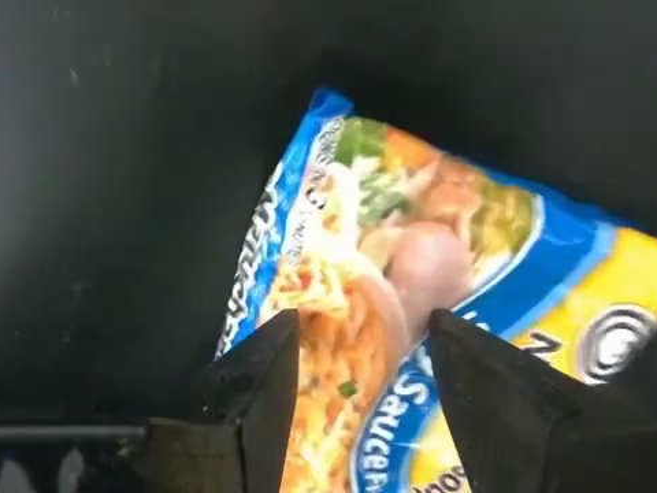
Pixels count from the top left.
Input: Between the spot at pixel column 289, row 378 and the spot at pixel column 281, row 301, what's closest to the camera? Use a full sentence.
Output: Measured from the camera, the closer of the spot at pixel column 289, row 378 and the spot at pixel column 281, row 301 is the spot at pixel column 289, row 378.
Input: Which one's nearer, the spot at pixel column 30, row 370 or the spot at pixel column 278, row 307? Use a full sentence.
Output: Out of the spot at pixel column 30, row 370 and the spot at pixel column 278, row 307, closest to the camera is the spot at pixel column 278, row 307.
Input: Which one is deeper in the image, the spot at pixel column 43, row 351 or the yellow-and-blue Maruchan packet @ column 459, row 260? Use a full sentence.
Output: Comparing how far the yellow-and-blue Maruchan packet @ column 459, row 260 and the spot at pixel column 43, row 351 are from the camera, the farther is the spot at pixel column 43, row 351.
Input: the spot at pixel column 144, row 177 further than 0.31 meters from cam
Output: no
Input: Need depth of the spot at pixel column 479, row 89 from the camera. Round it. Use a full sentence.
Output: Seen from the camera, the spot at pixel column 479, row 89 lies at a depth of 0.12 meters.
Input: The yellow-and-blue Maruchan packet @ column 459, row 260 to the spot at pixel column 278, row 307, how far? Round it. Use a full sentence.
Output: In the real scene, the yellow-and-blue Maruchan packet @ column 459, row 260 and the spot at pixel column 278, row 307 are separated by 0.05 meters, point to point.
